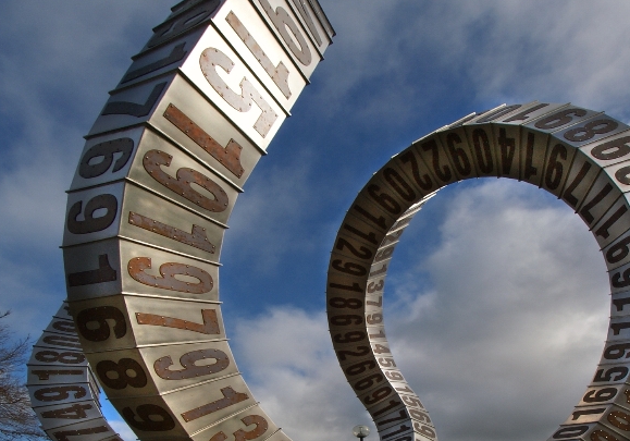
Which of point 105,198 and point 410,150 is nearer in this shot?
point 105,198

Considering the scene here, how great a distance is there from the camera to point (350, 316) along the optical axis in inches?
832

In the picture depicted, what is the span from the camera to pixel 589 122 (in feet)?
56.0

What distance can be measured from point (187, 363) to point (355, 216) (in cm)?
1005

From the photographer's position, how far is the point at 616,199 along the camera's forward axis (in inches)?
620

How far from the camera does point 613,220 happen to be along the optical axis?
16.0 m

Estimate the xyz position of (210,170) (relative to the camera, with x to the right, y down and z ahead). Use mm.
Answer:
(-1567, -755, 11830)

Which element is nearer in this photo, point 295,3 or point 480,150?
point 295,3

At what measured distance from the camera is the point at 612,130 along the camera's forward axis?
54.7 ft

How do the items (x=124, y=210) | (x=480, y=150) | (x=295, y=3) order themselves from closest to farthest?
(x=124, y=210)
(x=295, y=3)
(x=480, y=150)

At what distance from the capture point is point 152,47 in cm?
1248

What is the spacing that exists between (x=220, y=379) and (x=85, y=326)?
209cm

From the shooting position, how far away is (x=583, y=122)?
17.1 m

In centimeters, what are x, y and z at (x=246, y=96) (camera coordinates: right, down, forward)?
(-106, -195, 1228)

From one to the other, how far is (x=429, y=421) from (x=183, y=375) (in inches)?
460

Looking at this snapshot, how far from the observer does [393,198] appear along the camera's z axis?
20065 mm

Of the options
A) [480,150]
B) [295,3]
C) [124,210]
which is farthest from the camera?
[480,150]

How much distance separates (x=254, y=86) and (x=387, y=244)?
1050 centimetres

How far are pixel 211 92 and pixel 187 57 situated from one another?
62cm

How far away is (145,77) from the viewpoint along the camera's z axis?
1180 centimetres

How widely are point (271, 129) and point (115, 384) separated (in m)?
4.65

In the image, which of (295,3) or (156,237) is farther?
(295,3)

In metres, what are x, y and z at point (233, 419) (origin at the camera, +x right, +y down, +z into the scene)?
(-1.22, 3.00, 11.60)
